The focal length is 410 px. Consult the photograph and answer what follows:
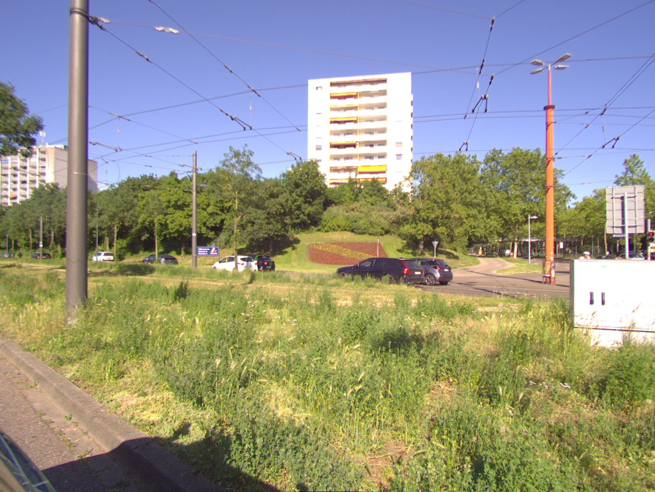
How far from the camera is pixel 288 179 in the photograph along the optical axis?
172 feet

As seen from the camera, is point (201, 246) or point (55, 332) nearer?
point (55, 332)

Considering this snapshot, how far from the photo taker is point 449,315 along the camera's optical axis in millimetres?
8420

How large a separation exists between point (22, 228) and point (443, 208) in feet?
186

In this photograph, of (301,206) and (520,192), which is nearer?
(301,206)

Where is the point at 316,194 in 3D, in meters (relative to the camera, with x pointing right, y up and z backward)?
(-1.43, 6.47, -53.06)

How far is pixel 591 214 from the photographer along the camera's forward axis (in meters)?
65.9

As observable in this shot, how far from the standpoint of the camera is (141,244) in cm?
6426

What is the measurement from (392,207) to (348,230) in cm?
857

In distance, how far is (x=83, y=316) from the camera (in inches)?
262

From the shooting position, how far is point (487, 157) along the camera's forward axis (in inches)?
2961

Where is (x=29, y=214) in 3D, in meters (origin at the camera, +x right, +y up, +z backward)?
(-42.05, 4.35, -58.03)

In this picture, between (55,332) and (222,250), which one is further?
(222,250)

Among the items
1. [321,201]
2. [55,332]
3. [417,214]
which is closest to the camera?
[55,332]

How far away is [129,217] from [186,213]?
15.7 metres

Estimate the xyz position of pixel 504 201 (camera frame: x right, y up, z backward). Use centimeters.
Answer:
(3001, 732, -6874)

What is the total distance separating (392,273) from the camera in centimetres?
1869

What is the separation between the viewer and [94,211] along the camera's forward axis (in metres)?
46.1

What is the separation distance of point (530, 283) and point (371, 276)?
12525 mm

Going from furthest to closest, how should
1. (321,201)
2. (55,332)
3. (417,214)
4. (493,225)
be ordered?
(493,225), (321,201), (417,214), (55,332)

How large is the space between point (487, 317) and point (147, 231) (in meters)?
63.1

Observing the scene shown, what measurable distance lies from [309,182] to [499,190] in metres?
39.1

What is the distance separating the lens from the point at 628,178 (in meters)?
53.1
